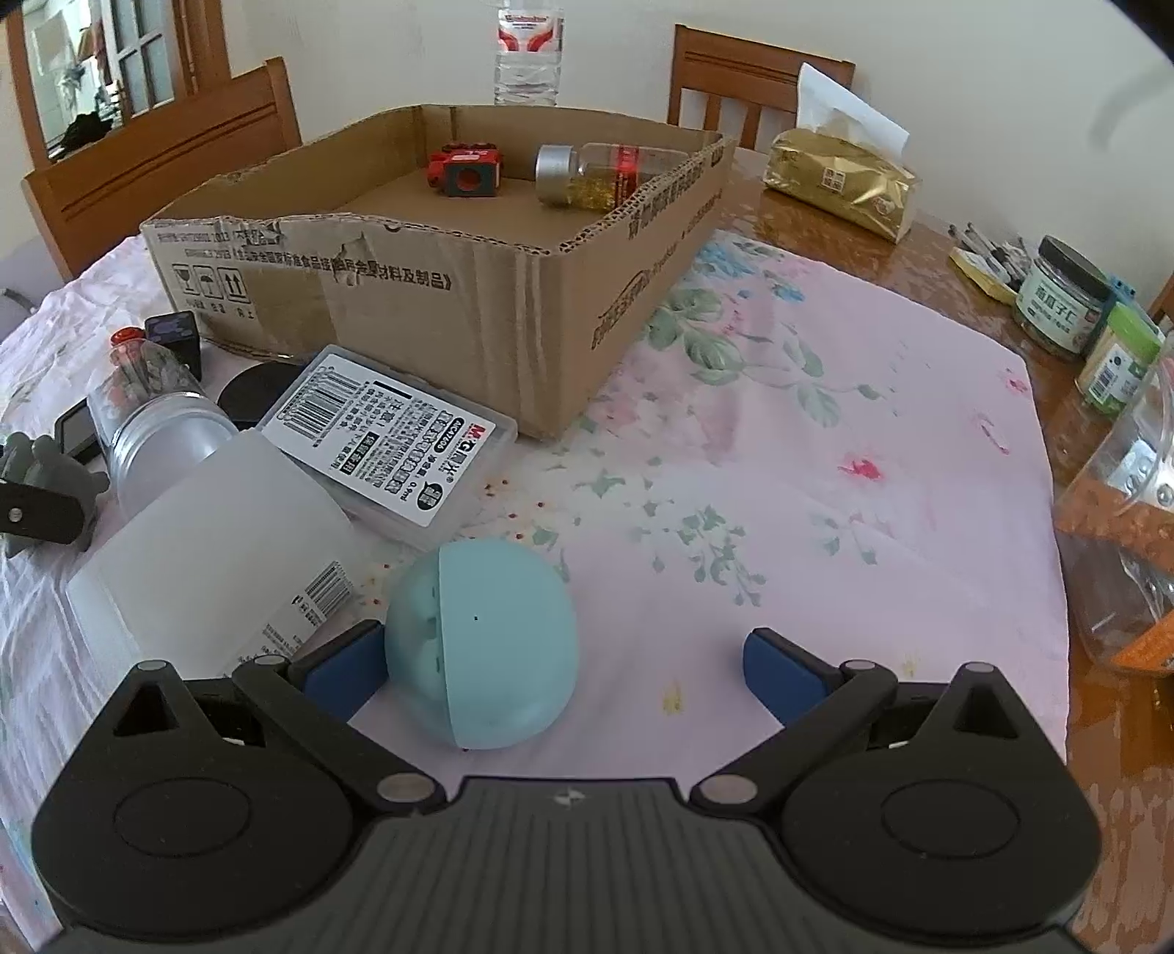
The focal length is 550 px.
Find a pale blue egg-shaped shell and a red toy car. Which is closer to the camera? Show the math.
Pale blue egg-shaped shell: at (481, 643), depth: about 11.3 cm
Red toy car: at (467, 171), depth: about 31.1 cm
Comparison: 11.3 < 31.1
Closer: pale blue egg-shaped shell
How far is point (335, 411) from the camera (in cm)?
18.0
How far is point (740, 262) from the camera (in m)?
0.30
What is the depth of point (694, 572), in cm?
16.6
